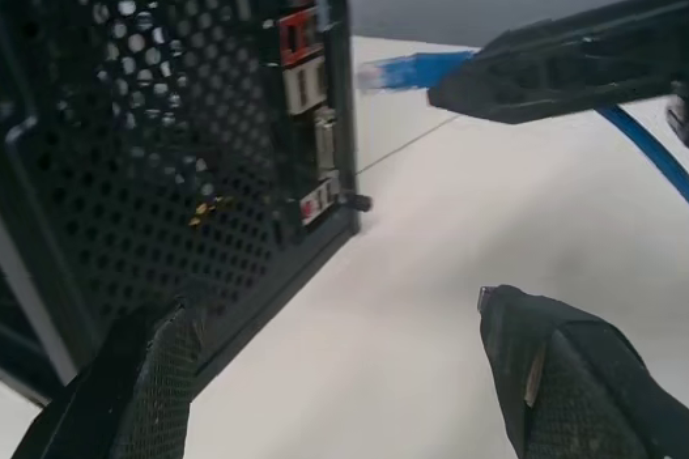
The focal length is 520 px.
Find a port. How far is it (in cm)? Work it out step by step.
Position in the image: (305, 80)
Edge pixels: (303, 63), (308, 110)
Apparent span = sqrt((308 - 303)^2 + (110 - 63)^2) = 47 px
True span: about 2.0 cm
Distance = focal length * true span / apparent span = 520 * 2.0 / 47 = 22.1 cm
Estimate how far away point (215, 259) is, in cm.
20.5
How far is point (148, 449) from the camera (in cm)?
7.1
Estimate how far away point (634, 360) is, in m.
0.07
